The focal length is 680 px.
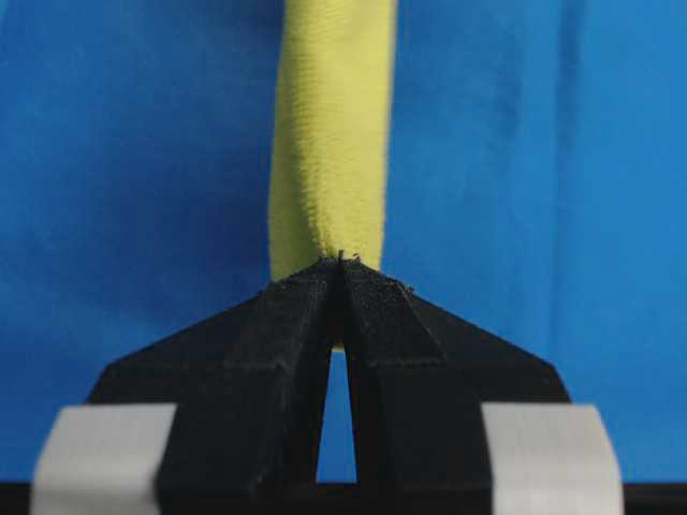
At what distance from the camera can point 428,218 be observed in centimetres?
33.1

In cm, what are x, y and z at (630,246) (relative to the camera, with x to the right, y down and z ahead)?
(14.4, -0.3, 32.9)

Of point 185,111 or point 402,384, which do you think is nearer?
point 402,384

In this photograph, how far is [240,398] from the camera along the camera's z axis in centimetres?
8.4

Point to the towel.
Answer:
[331, 141]

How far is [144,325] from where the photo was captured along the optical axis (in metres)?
0.304

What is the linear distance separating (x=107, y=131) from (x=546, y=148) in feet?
0.704

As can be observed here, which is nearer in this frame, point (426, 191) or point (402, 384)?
point (402, 384)

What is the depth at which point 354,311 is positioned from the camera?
12.2 cm

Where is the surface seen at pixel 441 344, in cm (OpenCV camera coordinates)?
(1.6, 1.4, 10.1)

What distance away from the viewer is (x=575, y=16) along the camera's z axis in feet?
1.158

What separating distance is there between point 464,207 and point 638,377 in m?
0.111

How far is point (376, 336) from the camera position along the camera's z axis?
10.6 centimetres

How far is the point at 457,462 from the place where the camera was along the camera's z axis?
7.2 cm

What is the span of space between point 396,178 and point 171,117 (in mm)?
113

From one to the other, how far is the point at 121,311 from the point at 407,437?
0.249 meters

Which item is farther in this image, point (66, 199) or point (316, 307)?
point (66, 199)

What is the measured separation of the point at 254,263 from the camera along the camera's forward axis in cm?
31.4
